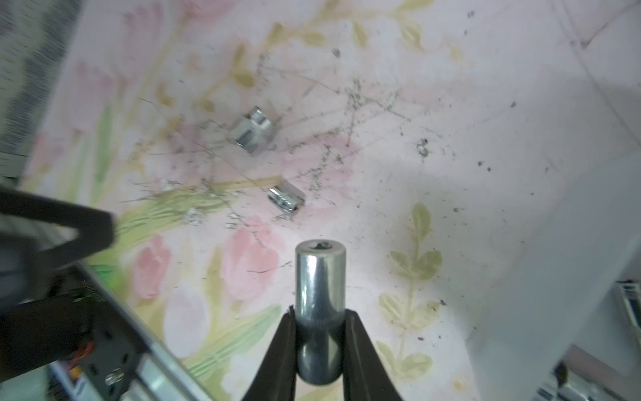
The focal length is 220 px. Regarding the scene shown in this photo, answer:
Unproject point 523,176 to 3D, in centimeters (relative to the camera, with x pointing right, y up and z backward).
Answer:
(13.8, 1.2, -15.0)

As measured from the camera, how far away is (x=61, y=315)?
0.786ft

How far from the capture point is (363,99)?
19.0 centimetres

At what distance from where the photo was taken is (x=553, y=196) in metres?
0.14

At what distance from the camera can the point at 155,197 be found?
0.845ft

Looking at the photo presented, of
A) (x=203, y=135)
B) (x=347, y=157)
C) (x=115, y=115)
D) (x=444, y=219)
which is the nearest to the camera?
(x=444, y=219)

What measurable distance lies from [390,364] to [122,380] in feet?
0.90

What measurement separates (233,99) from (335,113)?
11.3cm

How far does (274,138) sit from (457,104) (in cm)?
15.4

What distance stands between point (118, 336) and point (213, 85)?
0.896 ft

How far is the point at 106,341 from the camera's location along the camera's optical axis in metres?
0.24

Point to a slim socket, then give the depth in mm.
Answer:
[320, 274], 78 mm

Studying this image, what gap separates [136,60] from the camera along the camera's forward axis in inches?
11.49

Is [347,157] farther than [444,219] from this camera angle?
Yes

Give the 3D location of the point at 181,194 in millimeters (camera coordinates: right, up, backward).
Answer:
(-149, 1, -245)

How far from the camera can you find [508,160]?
0.503 feet

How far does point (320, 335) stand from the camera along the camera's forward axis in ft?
0.25
